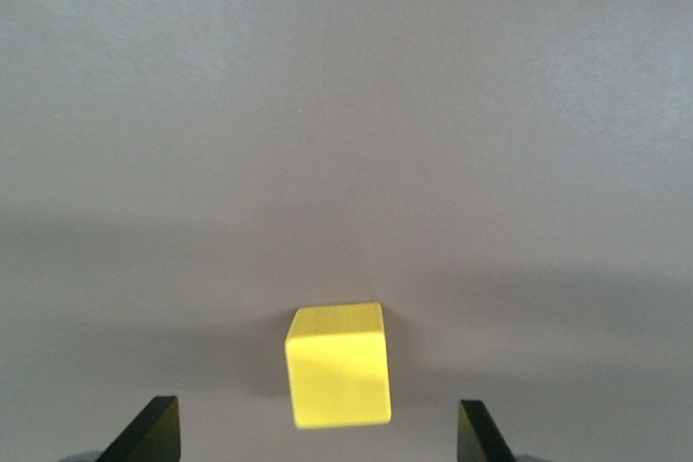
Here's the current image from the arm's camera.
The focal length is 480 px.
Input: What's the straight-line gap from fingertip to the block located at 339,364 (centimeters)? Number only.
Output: 7.7
